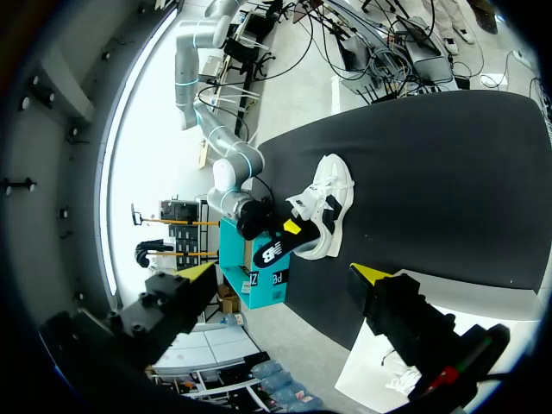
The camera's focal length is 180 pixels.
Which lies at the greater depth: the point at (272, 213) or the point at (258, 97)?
point at (258, 97)
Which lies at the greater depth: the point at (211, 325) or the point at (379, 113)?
point at (211, 325)
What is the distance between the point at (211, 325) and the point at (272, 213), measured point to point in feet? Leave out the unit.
10.8
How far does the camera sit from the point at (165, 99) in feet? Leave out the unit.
8.2
